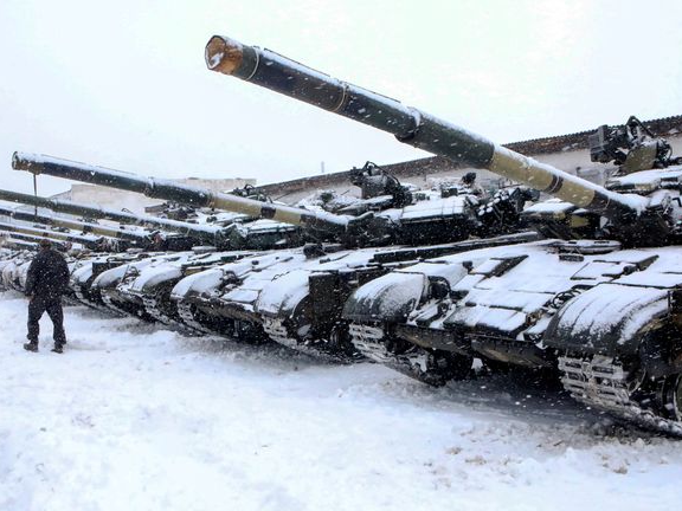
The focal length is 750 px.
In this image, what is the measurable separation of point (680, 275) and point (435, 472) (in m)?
2.09

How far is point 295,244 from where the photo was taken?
37.2ft

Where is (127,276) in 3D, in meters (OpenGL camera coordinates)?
(-3.34, -0.32, -11.75)

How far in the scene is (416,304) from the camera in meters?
6.26

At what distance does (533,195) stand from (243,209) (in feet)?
11.2

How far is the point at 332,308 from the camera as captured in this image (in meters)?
7.52

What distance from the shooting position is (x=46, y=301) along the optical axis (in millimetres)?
9888

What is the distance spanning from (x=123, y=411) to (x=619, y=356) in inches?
148

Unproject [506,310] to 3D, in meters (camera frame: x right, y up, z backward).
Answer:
(1.19, -0.40, -5.44)

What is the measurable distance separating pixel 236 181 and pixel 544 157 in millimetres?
25119

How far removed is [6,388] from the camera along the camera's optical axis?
706 cm

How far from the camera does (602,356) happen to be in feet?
15.3

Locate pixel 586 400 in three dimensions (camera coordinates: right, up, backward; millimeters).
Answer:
(1615, -953, -4961)

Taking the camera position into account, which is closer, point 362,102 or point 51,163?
point 362,102

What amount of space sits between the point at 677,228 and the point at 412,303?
86.4 inches

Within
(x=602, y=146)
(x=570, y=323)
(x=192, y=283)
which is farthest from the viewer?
(x=192, y=283)

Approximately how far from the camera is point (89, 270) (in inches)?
546

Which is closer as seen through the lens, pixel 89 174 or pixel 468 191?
pixel 89 174

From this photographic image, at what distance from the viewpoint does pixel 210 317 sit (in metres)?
9.69

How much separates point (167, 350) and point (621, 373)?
20.9ft

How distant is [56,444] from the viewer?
4.78 metres

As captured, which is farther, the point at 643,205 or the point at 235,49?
the point at 643,205

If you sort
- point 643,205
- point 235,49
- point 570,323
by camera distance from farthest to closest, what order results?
1. point 643,205
2. point 570,323
3. point 235,49
